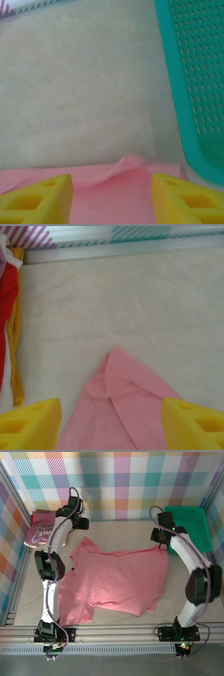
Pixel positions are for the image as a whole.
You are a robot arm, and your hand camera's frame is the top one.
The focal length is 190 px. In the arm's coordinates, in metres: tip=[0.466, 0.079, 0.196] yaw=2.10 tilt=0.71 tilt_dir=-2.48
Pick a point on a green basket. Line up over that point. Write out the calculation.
Green basket: pixel (209, 94)
Spot straight below the gripper: (124, 168)
Offset right in the image ~ 0.125 m
Offset up in the image ~ 0.102 m
Image right, in the arm's axes = (cos(yaw), sin(yaw)) = (cos(2.10), sin(2.10)) = (-0.505, 0.863)
Image up, in the arm's axes = (-sin(yaw), cos(yaw)) = (-0.863, -0.505)
Move = offset right * image right + offset up * image up = 0.125 * (-0.505, 0.863) + 0.102 * (-0.863, -0.505) = (-0.151, 0.056) m
New position = tip + move = (0.466, 0.079) + (-0.151, 0.056) = (0.315, 0.135) m
Length of the move = sqrt((-0.151)**2 + 0.056**2) = 0.161 m
Lined up to begin with (within 0.02 m)? 0.161 >= 0.02, so no
